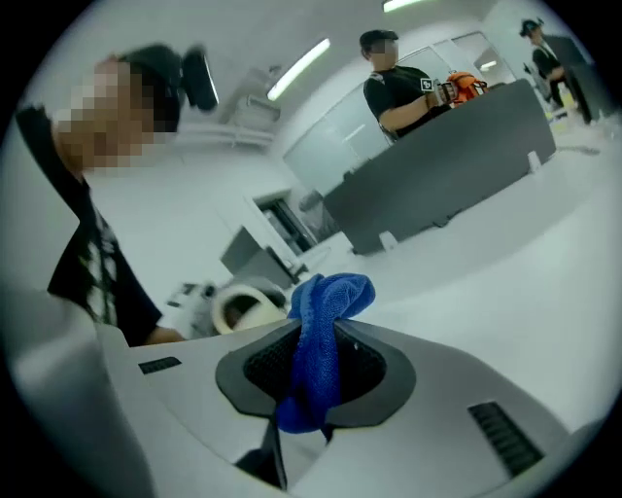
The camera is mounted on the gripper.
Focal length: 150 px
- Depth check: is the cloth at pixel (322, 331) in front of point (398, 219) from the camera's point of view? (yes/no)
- yes
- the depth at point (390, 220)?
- ~0.40 m
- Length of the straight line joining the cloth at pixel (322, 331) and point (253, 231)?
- ~1.94 m
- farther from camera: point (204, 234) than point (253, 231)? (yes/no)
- no
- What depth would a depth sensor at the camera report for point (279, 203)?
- ~2.80 m
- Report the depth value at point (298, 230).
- ~2.91 m
